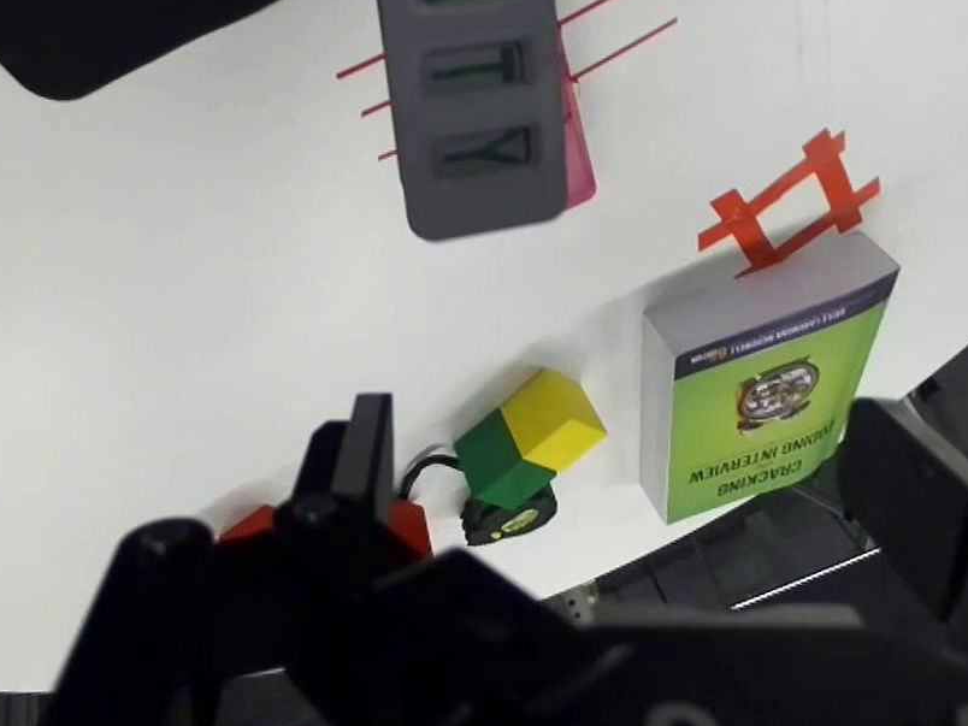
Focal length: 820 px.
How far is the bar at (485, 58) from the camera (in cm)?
23.4
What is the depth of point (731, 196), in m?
0.54
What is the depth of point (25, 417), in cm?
47.9
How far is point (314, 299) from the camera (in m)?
0.49
